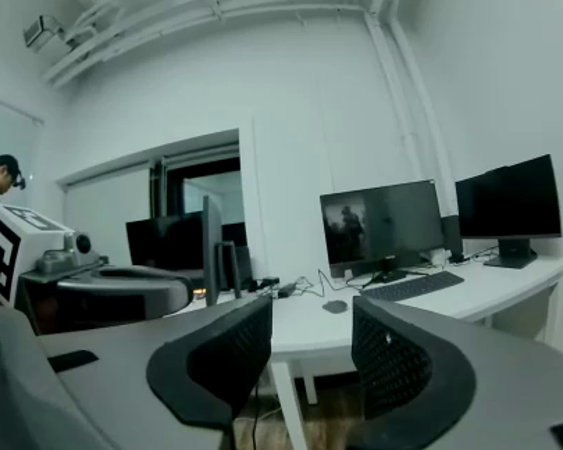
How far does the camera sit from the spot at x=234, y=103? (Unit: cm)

~135 cm.

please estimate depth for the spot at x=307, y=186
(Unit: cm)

~126 cm.

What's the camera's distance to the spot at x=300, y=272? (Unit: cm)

~125 cm.

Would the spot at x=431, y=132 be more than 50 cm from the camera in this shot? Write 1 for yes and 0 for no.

1

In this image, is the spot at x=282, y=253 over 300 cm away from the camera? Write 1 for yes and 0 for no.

0

